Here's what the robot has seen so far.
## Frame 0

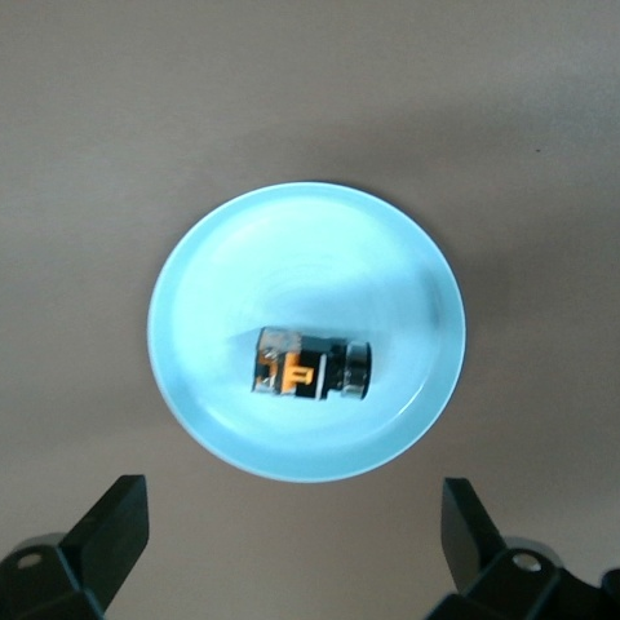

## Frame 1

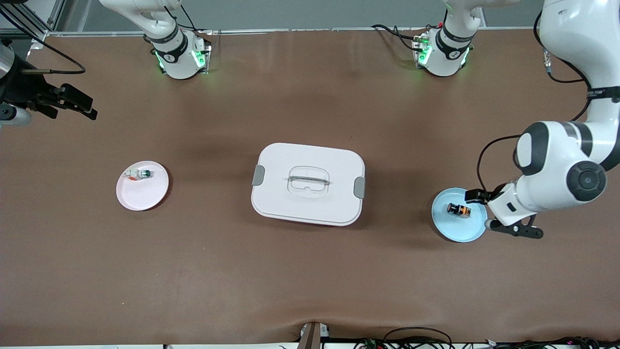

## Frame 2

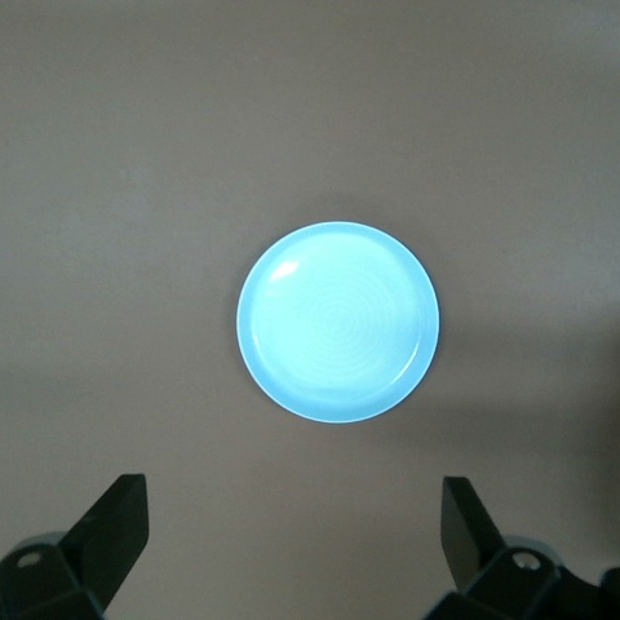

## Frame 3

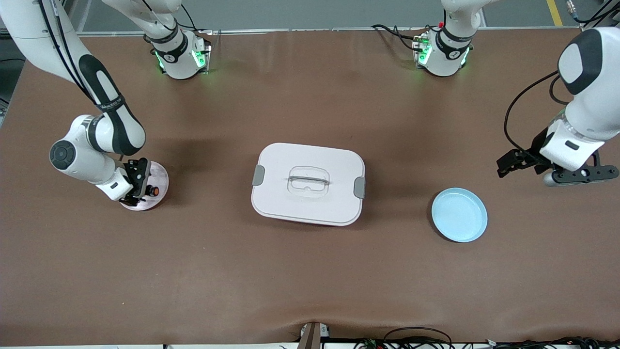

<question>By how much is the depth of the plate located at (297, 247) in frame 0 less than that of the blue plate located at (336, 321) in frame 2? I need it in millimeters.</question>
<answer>184</answer>
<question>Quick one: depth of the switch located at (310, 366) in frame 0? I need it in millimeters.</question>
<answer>277</answer>
